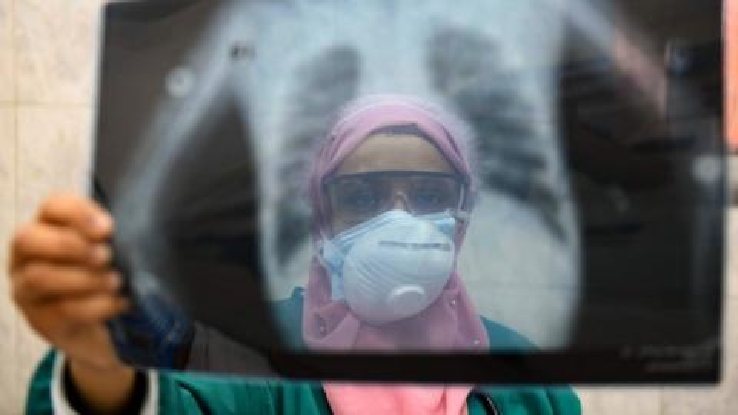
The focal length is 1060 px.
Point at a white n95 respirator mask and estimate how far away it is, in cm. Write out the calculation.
Location: (391, 265)
Endpoints: (331, 286), (452, 242)
Apparent size = √((452 − 331)² + (286 − 242)²) = 129 px
Real size ≈ 13.8 cm
Depth = focal length × real size ÷ apparent size = 1060 × 13.8 ÷ 129 = 113.4 cm
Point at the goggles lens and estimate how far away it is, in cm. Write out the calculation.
Location: (391, 191)
Endpoints: (329, 195), (465, 188)
Apparent size = √((465 − 329)² + (195 − 188)²) = 136 px
Real size ≈ 14.6 cm
Depth = focal length × real size ÷ apparent size = 1060 × 14.6 ÷ 136 = 113.8 cm
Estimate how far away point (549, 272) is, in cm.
111.4
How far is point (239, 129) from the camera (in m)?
1.15
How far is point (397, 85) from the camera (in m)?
1.14
